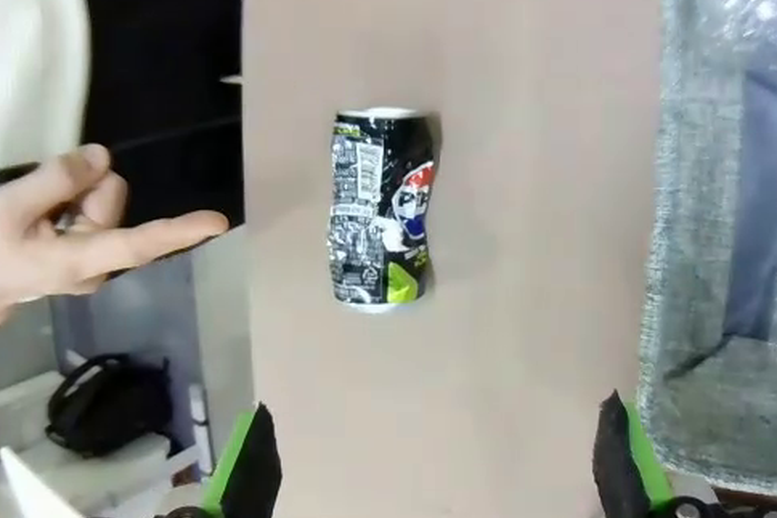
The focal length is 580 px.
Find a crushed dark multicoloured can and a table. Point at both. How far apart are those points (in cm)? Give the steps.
Crushed dark multicoloured can: at (382, 209), depth ≈ 31.1 cm
Table: at (509, 114), depth ≈ 30.0 cm
Gap in the image plane ≈ 8.4 cm
Depth gap = 31.1 − 30.0 = 1.1 cm
Straight-line distance = √(gap in the image plane² + depth gap²) = √(8.4² + 1.1²) = 8.5 cm
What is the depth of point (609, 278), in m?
0.293
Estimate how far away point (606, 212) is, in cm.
28.6
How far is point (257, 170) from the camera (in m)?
0.394
